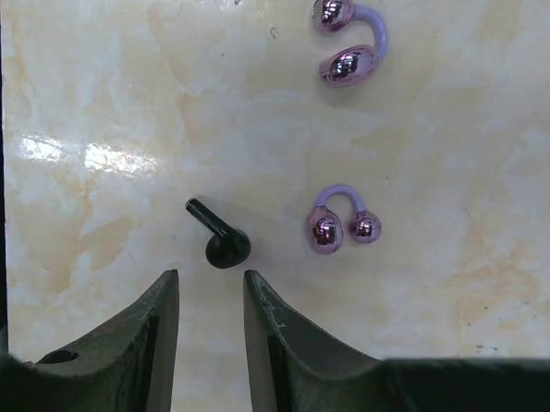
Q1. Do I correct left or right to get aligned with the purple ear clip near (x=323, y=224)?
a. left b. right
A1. b. right

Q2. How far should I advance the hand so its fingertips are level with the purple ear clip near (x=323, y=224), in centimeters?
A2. 1.6 centimeters

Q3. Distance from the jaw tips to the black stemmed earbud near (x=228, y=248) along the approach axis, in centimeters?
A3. 1.5 centimeters

